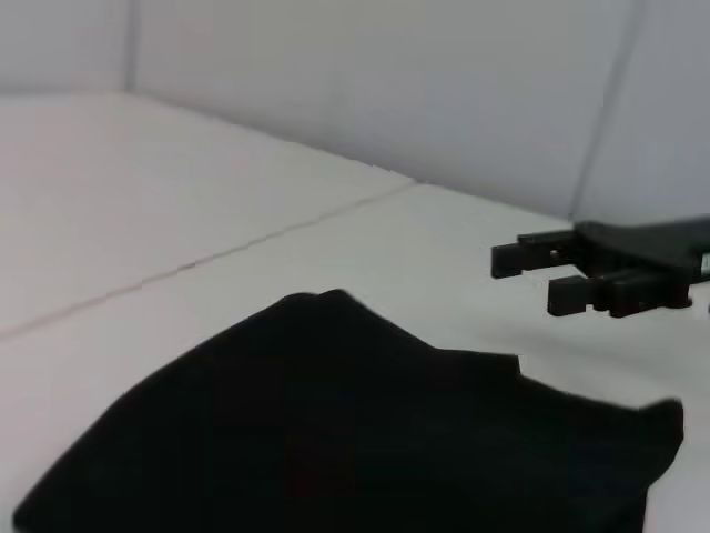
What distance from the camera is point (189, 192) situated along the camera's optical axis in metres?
0.71

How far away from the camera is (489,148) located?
874 mm

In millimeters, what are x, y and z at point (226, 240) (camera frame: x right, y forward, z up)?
(-108, 605, 27)

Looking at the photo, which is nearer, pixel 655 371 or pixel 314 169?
pixel 655 371

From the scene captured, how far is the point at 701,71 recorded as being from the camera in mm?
750

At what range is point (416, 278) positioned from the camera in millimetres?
596

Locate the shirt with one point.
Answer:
(355, 434)

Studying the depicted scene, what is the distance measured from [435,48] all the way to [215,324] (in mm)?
557

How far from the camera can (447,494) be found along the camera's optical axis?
32.7 cm

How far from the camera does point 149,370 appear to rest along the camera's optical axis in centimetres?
40.2

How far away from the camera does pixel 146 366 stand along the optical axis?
40.4cm

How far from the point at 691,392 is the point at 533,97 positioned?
1.530 feet

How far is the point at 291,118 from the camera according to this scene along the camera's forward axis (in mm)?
988

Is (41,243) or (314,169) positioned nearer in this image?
(41,243)

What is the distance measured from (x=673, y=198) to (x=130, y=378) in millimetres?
663

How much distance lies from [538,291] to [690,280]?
0.734 ft

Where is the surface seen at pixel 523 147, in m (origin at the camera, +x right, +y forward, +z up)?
(0.221, 0.855, 0.155)

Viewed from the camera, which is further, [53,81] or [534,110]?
[53,81]
